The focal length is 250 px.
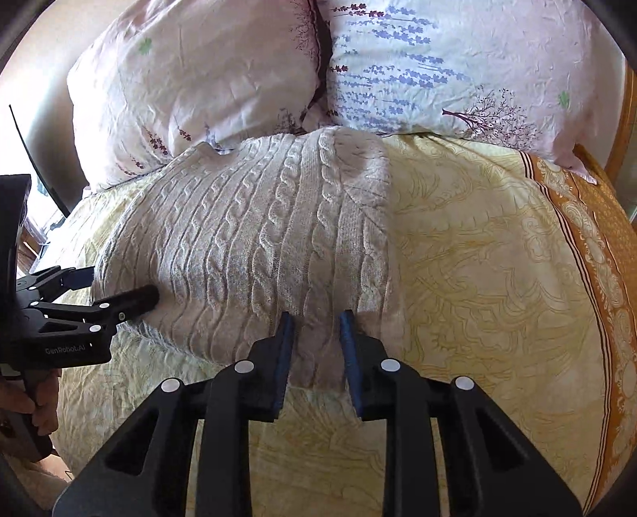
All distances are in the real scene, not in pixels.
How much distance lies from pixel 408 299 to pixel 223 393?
124 millimetres

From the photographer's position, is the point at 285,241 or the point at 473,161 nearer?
the point at 285,241

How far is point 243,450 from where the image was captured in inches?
1.79

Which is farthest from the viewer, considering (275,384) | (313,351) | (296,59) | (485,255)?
(296,59)

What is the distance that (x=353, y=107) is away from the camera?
10.16 inches

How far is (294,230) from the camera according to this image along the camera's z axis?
0.134 meters

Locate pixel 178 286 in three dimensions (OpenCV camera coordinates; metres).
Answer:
(-0.086, 0.017, 0.134)

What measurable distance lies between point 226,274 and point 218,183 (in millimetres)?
87

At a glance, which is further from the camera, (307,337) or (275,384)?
(307,337)

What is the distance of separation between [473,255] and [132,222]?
26.6 centimetres

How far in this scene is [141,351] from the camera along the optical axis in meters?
0.162

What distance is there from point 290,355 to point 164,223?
13.7 centimetres

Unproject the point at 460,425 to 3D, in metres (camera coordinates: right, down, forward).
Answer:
(0.040, 0.047, 0.049)

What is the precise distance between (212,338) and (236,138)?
0.257 metres

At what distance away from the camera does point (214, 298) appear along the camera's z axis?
5.04 inches

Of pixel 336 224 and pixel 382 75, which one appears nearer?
pixel 336 224

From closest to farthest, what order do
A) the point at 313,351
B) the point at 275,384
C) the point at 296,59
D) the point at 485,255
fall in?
1. the point at 275,384
2. the point at 313,351
3. the point at 485,255
4. the point at 296,59

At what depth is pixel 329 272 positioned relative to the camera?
12.4cm

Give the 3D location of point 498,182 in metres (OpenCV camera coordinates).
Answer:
(0.188, -0.078, 0.197)

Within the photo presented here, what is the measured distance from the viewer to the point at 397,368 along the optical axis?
0.075m

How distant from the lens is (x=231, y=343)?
0.386ft

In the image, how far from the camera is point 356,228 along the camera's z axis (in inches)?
5.22

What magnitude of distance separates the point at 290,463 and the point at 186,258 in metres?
0.136
